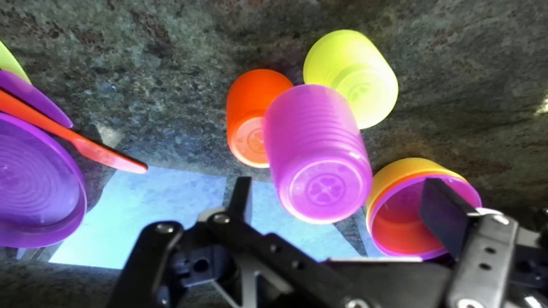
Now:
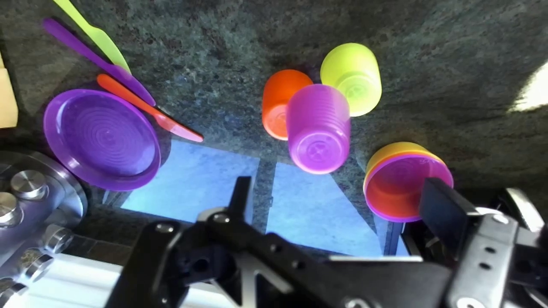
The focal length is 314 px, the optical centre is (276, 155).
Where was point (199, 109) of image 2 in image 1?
[137, 129]
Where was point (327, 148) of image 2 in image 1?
[339, 183]
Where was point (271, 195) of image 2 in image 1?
hidden
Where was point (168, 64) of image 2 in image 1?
[86, 67]
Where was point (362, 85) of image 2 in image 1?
[372, 83]
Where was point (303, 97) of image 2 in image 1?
[289, 105]
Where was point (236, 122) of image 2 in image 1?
[192, 145]
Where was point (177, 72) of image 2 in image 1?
[100, 78]
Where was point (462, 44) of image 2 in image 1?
[485, 28]
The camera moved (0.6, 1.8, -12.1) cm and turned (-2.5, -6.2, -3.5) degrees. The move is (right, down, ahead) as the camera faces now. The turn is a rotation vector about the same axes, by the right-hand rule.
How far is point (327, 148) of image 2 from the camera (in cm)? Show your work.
Match in image 1: (339, 183)
Lens distortion: small
Corrected for the turn = (339, 183) rotated by (2.5, 6.2, 3.5) degrees = (374, 175)
Shift in x = 374 − 327 = 47 px
Pixels from centre = 374 − 276 = 98 px
Depth = (focal length × move right − pixels from centre × move ahead) / shift = (314 × 0.6 − 98 × (-12.1)) / 47 = (188.4 − (-1185.8)) / 47 = 1374.2 / 47 = 29.2 cm
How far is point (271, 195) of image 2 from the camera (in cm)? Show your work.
Match in image 1: hidden, so can't triangulate
Depth by eye ≈ 55.5 cm
